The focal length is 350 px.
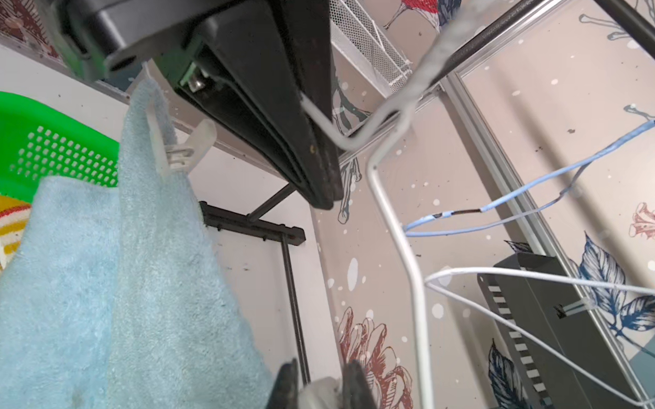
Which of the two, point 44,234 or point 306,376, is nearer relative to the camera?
point 44,234

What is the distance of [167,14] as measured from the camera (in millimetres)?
84

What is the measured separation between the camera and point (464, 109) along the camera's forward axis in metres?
0.682

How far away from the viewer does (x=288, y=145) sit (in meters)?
0.123

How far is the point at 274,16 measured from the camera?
0.350 feet

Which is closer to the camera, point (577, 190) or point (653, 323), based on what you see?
point (653, 323)

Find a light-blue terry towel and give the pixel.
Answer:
(119, 332)

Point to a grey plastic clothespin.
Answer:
(317, 408)

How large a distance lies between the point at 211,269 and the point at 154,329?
0.051m

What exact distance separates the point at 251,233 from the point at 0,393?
17.02 inches

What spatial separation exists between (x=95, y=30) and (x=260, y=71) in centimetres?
4.3

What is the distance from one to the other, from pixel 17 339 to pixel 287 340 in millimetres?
425

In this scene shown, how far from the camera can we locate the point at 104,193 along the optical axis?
26.8 cm

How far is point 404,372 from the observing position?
0.673 metres

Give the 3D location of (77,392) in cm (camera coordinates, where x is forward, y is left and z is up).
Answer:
(25.3, 17.7, -12.3)

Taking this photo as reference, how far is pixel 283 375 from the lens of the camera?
9.0 centimetres

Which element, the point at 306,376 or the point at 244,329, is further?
the point at 306,376

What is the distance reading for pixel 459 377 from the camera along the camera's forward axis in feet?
2.019

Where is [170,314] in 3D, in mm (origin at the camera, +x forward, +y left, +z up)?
(197, 87, -56)
